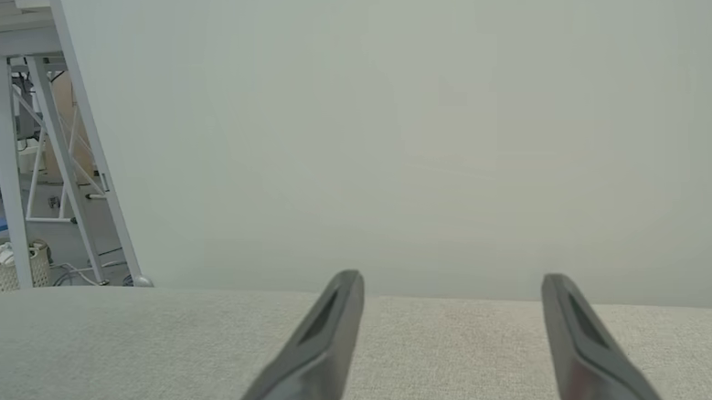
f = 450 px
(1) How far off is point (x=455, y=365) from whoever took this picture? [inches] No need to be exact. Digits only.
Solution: 15
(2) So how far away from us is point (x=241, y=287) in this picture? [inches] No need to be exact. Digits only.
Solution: 36
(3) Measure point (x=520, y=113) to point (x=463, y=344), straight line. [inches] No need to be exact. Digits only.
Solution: 14
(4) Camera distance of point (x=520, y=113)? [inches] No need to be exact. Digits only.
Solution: 24
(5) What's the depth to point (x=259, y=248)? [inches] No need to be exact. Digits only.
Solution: 34
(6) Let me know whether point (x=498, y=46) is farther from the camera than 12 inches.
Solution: Yes
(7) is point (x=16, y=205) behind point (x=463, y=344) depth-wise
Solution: Yes
